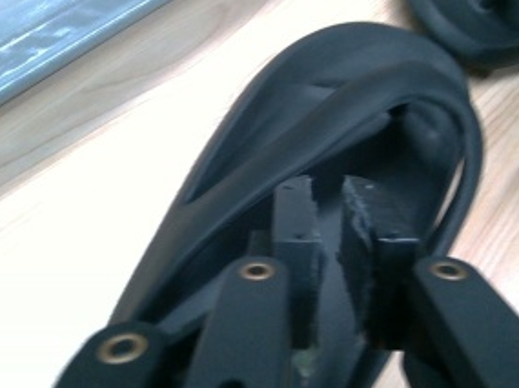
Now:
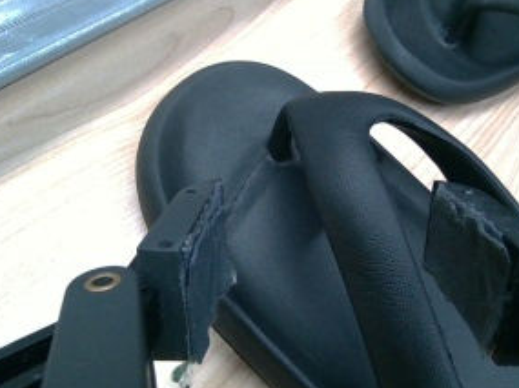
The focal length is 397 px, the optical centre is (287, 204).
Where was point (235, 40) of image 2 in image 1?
[279, 9]
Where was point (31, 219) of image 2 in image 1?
[111, 175]
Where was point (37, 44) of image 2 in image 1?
[103, 18]
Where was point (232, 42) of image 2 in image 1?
[276, 11]
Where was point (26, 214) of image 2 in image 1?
[106, 170]
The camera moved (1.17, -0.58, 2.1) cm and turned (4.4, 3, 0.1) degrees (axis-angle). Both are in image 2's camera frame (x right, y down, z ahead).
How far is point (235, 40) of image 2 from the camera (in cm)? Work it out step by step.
Same point in image 1: (279, 9)
Lens distortion: small
Without the rotation = (279, 9) rotated by (-4.4, -3, -0.1) degrees = (258, 45)
Parallax in x = 258 - 235 = 23 px
Pixels from centre = 258 - 287 = -29 px
Depth = (focal length * move right - pixels from centre * move ahead) / parallax = (397 * 1.17 - (-29) * 2.1) / 23 = (464.49 - (-60.9)) / 23 = 525.39 / 23 = 22.8 cm
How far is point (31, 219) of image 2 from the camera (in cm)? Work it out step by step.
Same point in image 1: (111, 175)
Lens distortion: small
Without the rotation = (111, 175) rotated by (-4.4, -3, -0.1) degrees = (86, 206)
Parallax in x = 86 - 31 = 55 px
Pixels from centre = 86 - 287 = -201 px
Depth = (focal length * move right - pixels from centre * move ahead) / parallax = (397 * 1.17 - (-201) * 2.1) / 55 = (464.49 - (-422.1)) / 55 = 886.59 / 55 = 16.1 cm
